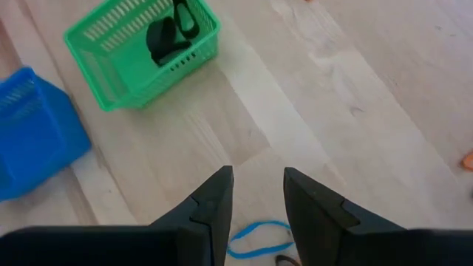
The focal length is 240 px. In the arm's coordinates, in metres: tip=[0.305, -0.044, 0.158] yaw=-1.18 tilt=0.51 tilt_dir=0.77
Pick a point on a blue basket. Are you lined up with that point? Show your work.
Blue basket: pixel (45, 140)
Spot straight below the gripper: (276, 167)
Offset right in the image ≈ -0.308 m
Offset up in the image ≈ 0.034 m
Image right, in the arm's axes = (cos(yaw), sin(yaw)) = (cos(-1.18), sin(-1.18)) = (0.381, -0.925)
Image up, in the arm's axes = (-sin(yaw), cos(yaw)) = (0.925, 0.381)
Move = offset right × image right + offset up × image up = -0.308 × (0.381, -0.925) + 0.034 × (0.925, 0.381) = (-0.086, 0.298) m
New position = tip + move = (0.305, -0.044) + (-0.086, 0.298) = (0.219, 0.254) m
Length of the move = √((-0.086)² + 0.298²) = 0.310 m
Lined up (within 0.02 m)? 0.310 ≥ 0.02, so no
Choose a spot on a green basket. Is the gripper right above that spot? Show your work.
Green basket: pixel (106, 39)
Spot straight below the gripper: (276, 167)
Offset right in the image ≈ -0.205 m
Offset up in the image ≈ 0.157 m
Image right, in the arm's axes = (cos(yaw), sin(yaw)) = (cos(-1.18), sin(-1.18)) = (0.381, -0.925)
Image up, in the arm's axes = (-sin(yaw), cos(yaw)) = (0.925, 0.381)
Move = offset right × image right + offset up × image up = -0.205 × (0.381, -0.925) + 0.157 × (0.925, 0.381) = (0.067, 0.249) m
New position = tip + move = (0.305, -0.044) + (0.067, 0.249) = (0.372, 0.205) m
Length of the move = √(0.067² + 0.249²) = 0.258 m
Lined up (within 0.02 m)? 0.258 ≥ 0.02, so no
